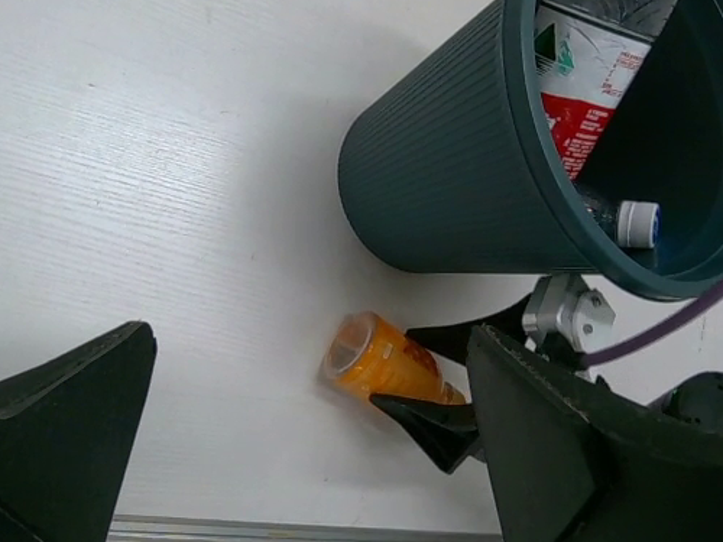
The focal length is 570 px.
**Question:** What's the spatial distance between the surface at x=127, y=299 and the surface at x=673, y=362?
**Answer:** My estimate is 625 mm.

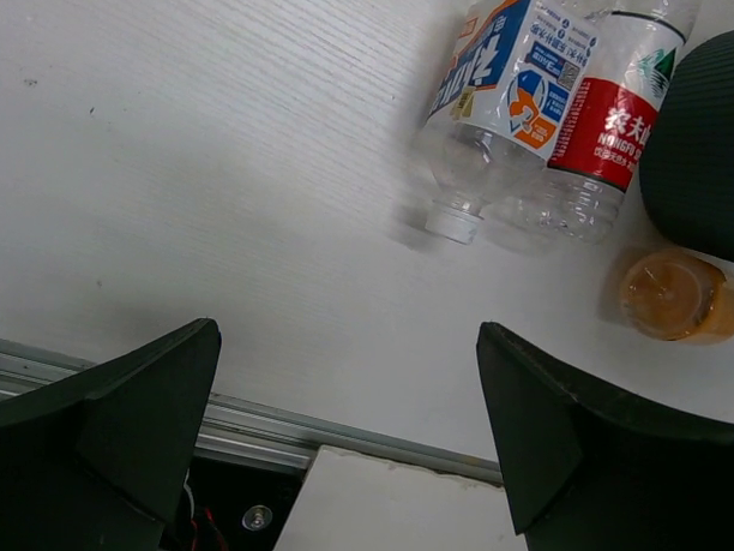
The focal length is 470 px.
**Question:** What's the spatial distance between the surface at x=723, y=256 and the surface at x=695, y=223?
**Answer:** My estimate is 34 mm.

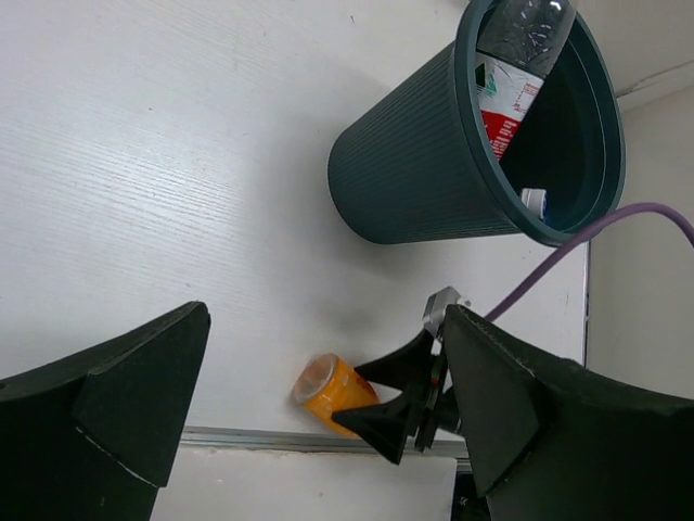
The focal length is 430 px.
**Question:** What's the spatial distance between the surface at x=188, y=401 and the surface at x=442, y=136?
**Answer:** My estimate is 272 mm.

